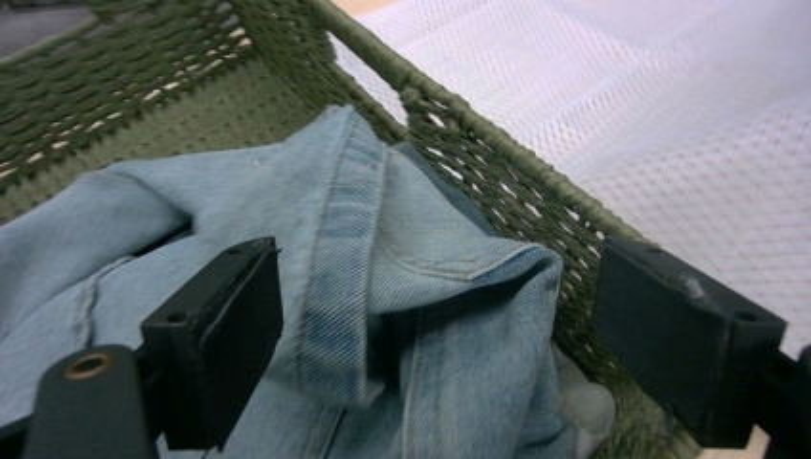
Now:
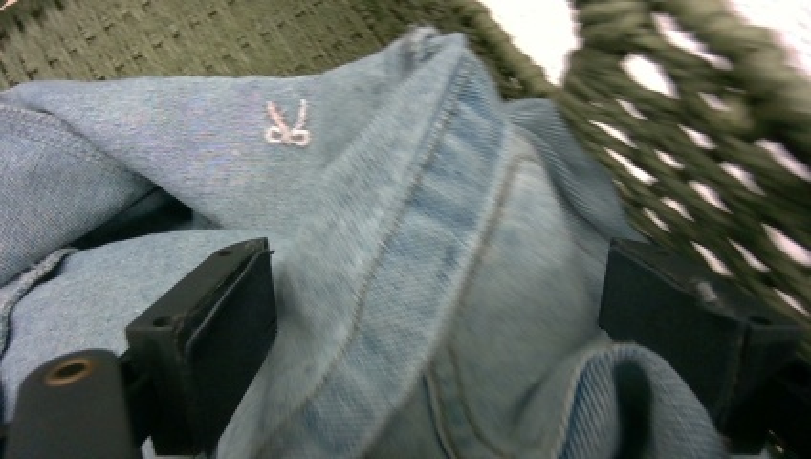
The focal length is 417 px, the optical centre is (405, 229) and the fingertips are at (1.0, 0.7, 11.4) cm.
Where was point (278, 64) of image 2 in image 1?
[265, 144]
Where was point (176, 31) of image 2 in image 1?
[202, 136]
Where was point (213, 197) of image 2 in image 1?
[221, 218]
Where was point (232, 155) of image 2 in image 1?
[233, 192]
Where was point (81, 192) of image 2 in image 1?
[142, 220]
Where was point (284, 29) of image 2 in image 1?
[273, 131]
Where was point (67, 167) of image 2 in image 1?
[137, 205]
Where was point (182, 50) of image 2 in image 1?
[206, 147]
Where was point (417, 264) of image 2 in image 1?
[346, 222]
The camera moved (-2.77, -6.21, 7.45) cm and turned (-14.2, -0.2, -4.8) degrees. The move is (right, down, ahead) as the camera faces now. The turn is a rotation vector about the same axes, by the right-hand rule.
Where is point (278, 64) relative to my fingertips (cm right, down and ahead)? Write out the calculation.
Same point in image 1: (265, 144)
Lens distortion: small
Corrected for the turn = (265, 144) rotated by (14.2, 0.2, 4.8) degrees = (267, 15)
Shift in y = 15 − 64 = -49 px
Pixels from centre = 15 − 229 = -214 px
Depth = (focal length × move down − pixels from centre × move ahead) / shift = (417 × (-6.21) − (-214) × 7.45) / (-49) = (-2589.57 − (-1594.3)) / (-49) = -995.27 / (-49) = 20.3 cm
Right of the camera ≈ -6.3 cm
Down from the camera ≈ -8.2 cm
From the fingertips = (right, down, depth) − fingertips = (-6.3, -8.2, 20.3) − (1.0, 0.7, 11.4) = (-7.3, -8.9, 8.9) cm
Between the fingers? no
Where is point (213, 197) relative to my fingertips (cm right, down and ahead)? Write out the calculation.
Same point in image 1: (221, 218)
Lens distortion: small
Corrected for the turn = (221, 218) rotated by (14.2, 0.2, 4.8) degrees = (221, 96)
Shift in y = 96 − 197 = -101 px
Pixels from centre = 96 − 229 = -133 px
Depth = (focal length × move down − pixels from centre × move ahead) / shift = (417 × (-6.21) − (-133) × 7.45) / (-101) = (-2589.57 − (-990.85)) / (-101) = -1598.72 / (-101) = 15.8 cm
Right of the camera = (x − centre x) × depth / focal length = (213 − 405) × 15.8 / 417 = -7.3 cm
Down from the camera = (y − centre y) × depth / focal length = (197 − 229) × 15.8 / 417 = -1.2 cm
From the fingertips = (right, down, depth) − fingertips = (-7.3, -1.2, 15.8) − (1.0, 0.7, 11.4) = (-8.3, -1.9, 4.4) cm
Between the fingers? no
